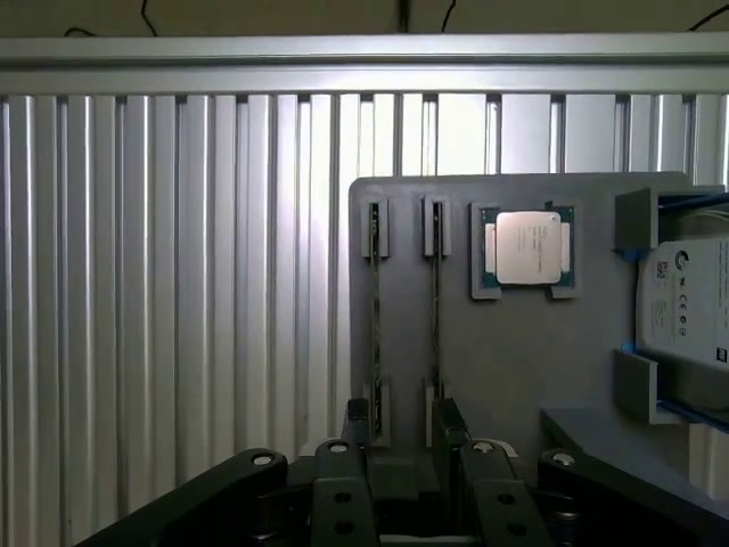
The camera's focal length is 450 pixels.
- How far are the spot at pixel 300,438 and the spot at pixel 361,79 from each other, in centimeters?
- Roughly 23.3 centimeters.
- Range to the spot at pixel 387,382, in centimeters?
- That's 27.7 centimeters.
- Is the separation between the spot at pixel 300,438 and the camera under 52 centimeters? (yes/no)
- yes
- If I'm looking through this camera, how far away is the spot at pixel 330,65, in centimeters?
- Depth: 28.5 centimeters.
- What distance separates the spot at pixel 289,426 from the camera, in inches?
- Roughly 11.4 inches from the viewpoint.
